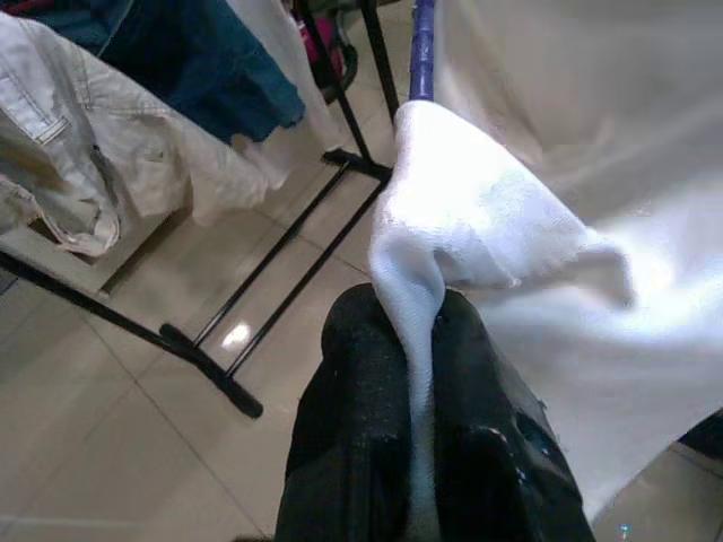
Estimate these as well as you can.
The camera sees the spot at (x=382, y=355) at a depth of 0.066 m.
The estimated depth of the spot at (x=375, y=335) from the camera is 0.069 m.
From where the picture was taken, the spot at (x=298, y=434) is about 0.066 m away.
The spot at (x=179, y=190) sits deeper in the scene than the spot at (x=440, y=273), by 0.640 m.
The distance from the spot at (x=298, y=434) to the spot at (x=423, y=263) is 0.031 m.
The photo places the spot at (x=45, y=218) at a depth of 0.614 m.
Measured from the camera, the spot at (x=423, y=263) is 0.070 m away.
